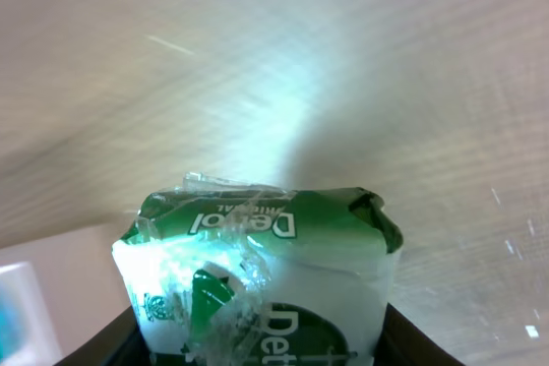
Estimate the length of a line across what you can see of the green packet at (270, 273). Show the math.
Real span ≈ 5.1 cm
Opposite edges: (119, 267), (391, 278)
Apparent span = sqrt((391 - 119)^2 + (278 - 267)^2) = 272 px
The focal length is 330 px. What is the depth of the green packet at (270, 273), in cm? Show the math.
Distance from the camera = focal length * real span / apparent span = 330 * 5.1 / 272 = 6.2 cm
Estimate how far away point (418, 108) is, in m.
0.24
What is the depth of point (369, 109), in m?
0.25
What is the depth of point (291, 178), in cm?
26.5
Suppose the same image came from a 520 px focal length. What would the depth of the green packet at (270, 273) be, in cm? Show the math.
Distance from the camera = focal length * real span / apparent span = 520 * 5.1 / 272 = 9.8 cm
